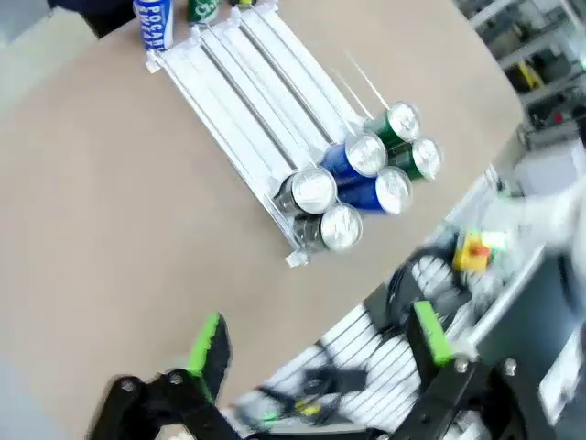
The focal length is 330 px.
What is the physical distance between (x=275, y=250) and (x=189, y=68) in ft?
1.00

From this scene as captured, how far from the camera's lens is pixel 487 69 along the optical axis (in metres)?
0.64

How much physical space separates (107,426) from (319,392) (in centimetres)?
62.5

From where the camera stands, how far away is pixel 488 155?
0.61m

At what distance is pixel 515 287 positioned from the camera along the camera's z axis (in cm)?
73.6

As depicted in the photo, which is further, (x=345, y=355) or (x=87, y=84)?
(x=345, y=355)

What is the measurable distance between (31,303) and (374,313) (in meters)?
0.64

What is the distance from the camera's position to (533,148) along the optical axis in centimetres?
186.3

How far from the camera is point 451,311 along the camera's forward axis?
68.1 cm

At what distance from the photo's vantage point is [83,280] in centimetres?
40.1

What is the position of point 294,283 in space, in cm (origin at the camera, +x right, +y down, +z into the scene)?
(0.3, 8.8, 48.6)

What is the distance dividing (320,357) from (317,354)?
0.038ft

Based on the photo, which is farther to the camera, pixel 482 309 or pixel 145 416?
pixel 482 309

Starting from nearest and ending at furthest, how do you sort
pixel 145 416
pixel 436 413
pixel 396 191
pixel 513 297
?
1. pixel 436 413
2. pixel 145 416
3. pixel 396 191
4. pixel 513 297

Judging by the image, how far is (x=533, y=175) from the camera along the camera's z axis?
1.73 m

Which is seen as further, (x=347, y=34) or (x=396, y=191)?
(x=347, y=34)

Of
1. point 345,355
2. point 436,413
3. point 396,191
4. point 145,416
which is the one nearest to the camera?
point 436,413

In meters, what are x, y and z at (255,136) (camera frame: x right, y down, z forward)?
(-0.054, -0.128, 0.469)

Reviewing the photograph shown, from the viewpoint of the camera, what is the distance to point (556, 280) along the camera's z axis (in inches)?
30.61

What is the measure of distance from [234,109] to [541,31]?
3035 millimetres

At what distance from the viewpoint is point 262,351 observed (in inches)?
18.47

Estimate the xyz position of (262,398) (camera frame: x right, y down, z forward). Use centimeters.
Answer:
(-6.0, 34.8, 60.1)

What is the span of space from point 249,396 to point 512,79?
2230 millimetres
